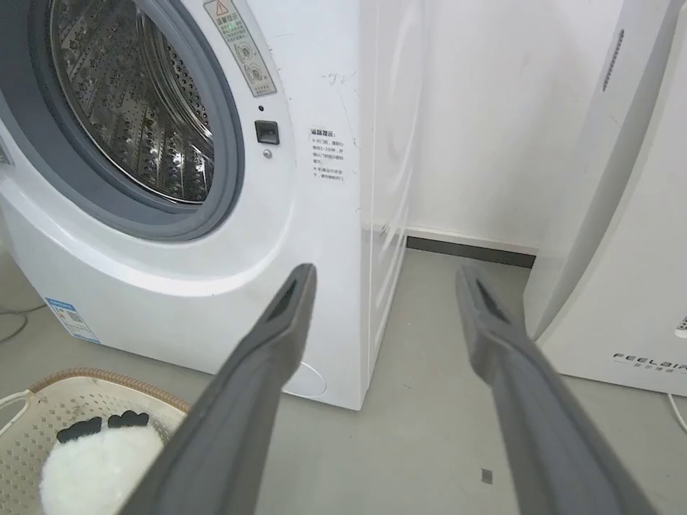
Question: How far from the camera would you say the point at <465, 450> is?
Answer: 563 millimetres

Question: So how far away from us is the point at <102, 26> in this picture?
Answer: 570 millimetres

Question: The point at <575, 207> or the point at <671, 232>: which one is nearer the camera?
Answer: the point at <671, 232>

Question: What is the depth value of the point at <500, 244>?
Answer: 891 millimetres

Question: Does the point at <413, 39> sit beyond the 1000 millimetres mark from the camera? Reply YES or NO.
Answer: NO

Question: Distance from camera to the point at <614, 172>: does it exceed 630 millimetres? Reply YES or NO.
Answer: NO

